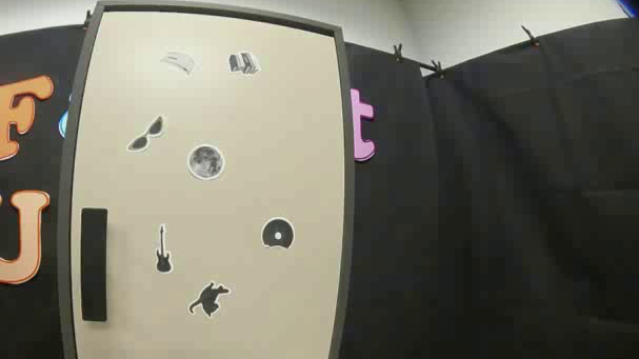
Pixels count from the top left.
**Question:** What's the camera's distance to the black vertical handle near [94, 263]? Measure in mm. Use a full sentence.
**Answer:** The black vertical handle near [94, 263] has a depth from the camera of 301mm.

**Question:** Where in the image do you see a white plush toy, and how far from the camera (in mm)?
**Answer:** I don't see any white plush toy in this image.

